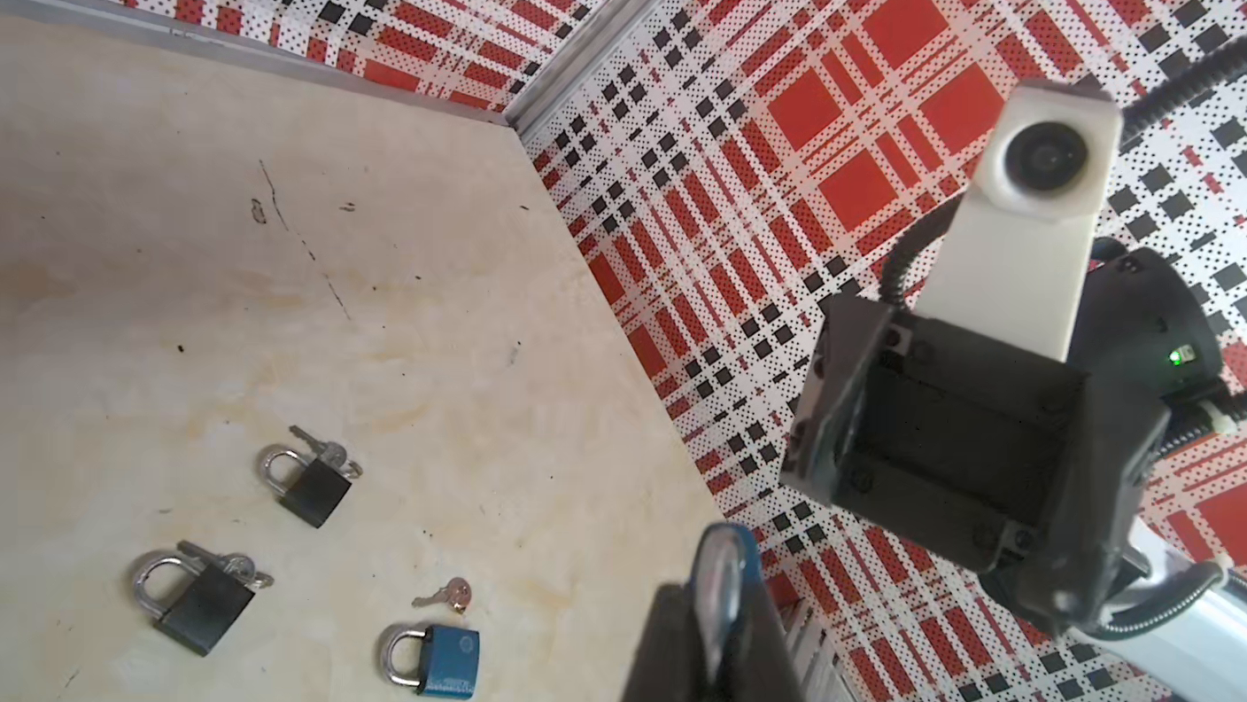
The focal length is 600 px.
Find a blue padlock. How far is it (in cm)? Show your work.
Pixel: (446, 670)
Edge pixels: (381, 653), (477, 665)
Span in the image = √((477 − 381)² + (665 − 653)²) = 97 px
True span ≈ 5.9 cm
Distance from the camera = focal length × true span ÷ span in the image = 600 × 5.9 ÷ 97 = 36.5 cm
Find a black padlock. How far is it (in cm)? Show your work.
Pixel: (211, 604)
Edge pixels: (158, 552), (234, 621)
Span in the image = √((234 − 158)² + (621 − 552)²) = 103 px
True span ≈ 5.1 cm
Distance from the camera = focal length × true span ÷ span in the image = 600 × 5.1 ÷ 103 = 29.7 cm
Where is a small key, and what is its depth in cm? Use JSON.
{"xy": [453, 596], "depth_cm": 42.0}
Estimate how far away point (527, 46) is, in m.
0.784
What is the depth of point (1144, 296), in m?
0.244
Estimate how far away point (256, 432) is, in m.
0.379
